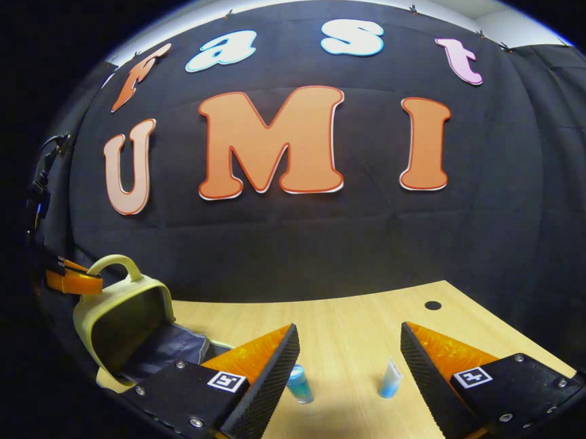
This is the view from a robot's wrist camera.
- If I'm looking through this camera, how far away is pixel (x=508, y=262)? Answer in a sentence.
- It's 48.0cm away.
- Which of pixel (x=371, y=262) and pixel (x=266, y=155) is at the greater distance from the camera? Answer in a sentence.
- The more distant is pixel (x=371, y=262).
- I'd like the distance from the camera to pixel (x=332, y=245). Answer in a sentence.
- Its depth is about 58.0cm.
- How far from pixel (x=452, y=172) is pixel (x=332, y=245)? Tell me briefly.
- Close to 43.1cm.
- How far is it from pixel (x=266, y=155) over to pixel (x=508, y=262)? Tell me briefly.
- About 88.8cm apart.
